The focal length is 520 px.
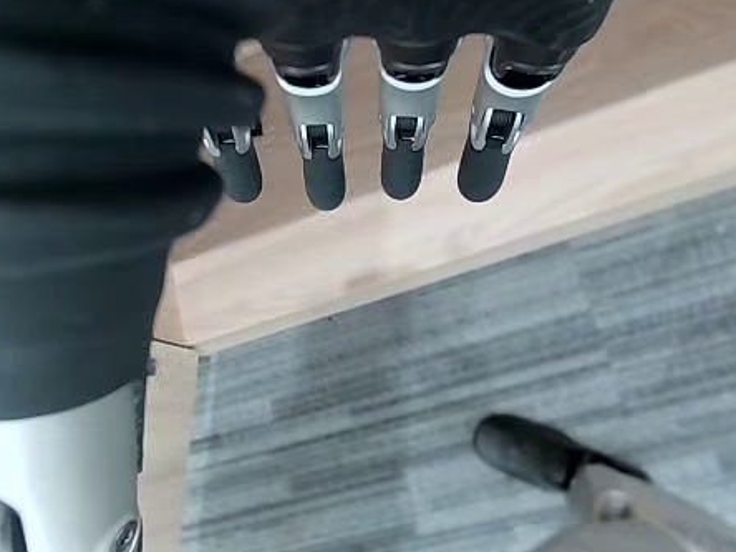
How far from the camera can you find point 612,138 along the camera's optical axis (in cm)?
57.8

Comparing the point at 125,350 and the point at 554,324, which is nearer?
the point at 125,350

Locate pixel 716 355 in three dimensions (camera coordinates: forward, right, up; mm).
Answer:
(579, 352, -83)

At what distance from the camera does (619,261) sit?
617mm

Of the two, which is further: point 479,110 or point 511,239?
point 511,239

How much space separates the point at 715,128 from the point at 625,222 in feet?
0.38

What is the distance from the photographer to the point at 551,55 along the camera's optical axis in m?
0.12

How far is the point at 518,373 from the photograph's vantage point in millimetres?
608

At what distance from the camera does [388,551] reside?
0.59 m

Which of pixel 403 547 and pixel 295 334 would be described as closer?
pixel 403 547

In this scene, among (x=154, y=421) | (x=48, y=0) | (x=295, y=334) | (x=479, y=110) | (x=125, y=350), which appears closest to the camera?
(x=48, y=0)

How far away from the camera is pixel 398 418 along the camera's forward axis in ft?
2.03

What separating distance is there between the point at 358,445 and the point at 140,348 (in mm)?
585

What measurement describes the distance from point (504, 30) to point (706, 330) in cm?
60.2

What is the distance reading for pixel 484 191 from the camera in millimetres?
180

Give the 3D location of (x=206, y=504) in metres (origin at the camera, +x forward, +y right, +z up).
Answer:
(0.630, -0.204, -0.291)

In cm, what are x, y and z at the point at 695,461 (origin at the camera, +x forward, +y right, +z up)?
(55.9, 32.5, -18.8)

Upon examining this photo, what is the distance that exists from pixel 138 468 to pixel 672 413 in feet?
2.00

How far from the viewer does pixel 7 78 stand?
41 millimetres

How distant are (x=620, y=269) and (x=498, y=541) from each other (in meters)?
0.32

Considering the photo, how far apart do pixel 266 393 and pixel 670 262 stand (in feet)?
1.57

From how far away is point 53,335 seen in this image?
5.3 cm

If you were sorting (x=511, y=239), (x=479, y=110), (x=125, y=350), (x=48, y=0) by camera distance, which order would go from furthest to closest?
(x=511, y=239)
(x=479, y=110)
(x=125, y=350)
(x=48, y=0)
